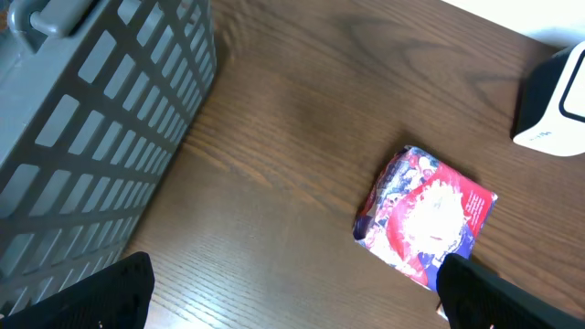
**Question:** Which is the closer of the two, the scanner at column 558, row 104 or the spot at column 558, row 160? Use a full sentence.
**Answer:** Measured from the camera, the closer of the scanner at column 558, row 104 and the spot at column 558, row 160 is the scanner at column 558, row 104.

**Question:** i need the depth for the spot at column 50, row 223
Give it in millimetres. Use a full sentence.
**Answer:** Measured from the camera, the spot at column 50, row 223 is 168 mm away.

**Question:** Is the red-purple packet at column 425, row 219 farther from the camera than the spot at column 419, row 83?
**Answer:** No

